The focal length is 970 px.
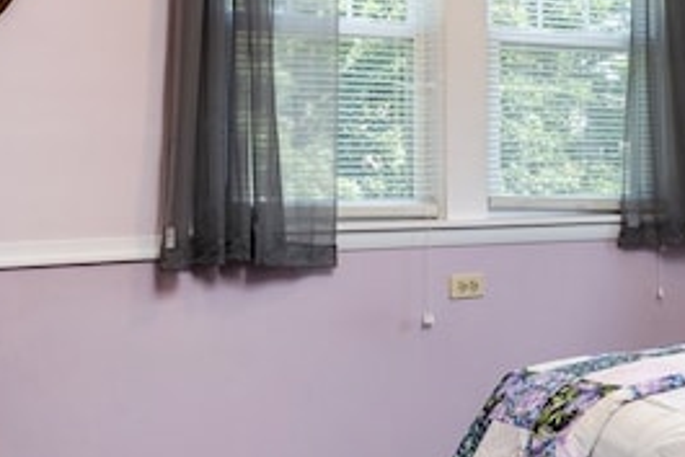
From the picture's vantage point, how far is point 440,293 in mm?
3076

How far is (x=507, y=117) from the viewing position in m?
3.19

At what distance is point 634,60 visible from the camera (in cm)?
320

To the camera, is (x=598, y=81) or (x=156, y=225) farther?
(x=598, y=81)

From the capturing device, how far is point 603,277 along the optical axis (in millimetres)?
3280

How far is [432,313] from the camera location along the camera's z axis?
3.07 meters

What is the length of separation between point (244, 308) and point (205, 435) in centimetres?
37

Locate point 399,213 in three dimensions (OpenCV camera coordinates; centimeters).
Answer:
(18, -5, 306)

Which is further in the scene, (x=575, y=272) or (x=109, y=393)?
(x=575, y=272)

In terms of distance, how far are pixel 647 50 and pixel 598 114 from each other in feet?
0.89

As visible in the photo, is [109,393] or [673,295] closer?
[109,393]

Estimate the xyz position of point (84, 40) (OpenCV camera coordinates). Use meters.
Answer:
(-0.70, -0.52, 2.65)

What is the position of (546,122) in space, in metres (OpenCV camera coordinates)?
(0.69, -0.36, 3.23)

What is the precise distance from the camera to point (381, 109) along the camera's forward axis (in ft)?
9.93

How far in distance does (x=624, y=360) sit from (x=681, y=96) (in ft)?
5.25

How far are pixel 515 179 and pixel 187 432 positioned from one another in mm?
1305

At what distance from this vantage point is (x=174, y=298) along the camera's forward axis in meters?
2.78

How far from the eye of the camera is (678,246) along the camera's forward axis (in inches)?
133

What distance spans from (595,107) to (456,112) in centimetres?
56

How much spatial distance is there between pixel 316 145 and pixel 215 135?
31cm

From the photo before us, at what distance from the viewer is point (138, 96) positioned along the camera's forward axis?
8.92 ft
